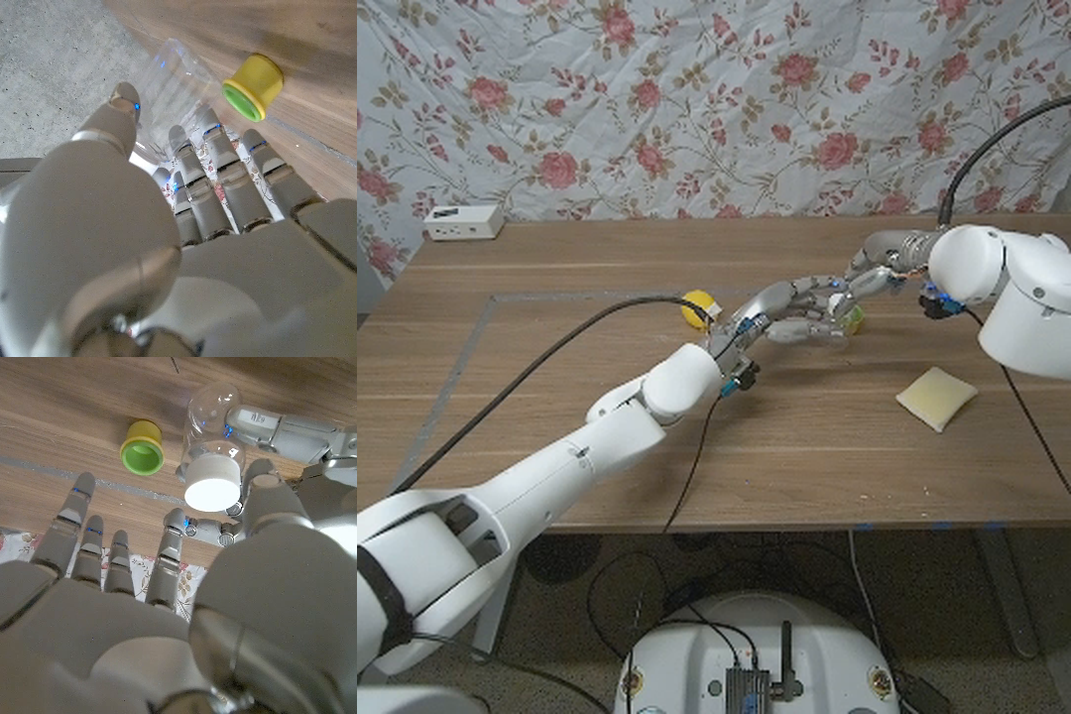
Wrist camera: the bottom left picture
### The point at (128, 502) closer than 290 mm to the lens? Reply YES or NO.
NO

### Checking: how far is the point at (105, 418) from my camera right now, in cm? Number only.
25.7

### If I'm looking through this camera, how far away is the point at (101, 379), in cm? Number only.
22.1

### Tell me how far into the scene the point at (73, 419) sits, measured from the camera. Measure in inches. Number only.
10.1

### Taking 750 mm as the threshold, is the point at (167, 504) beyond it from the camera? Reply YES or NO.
NO

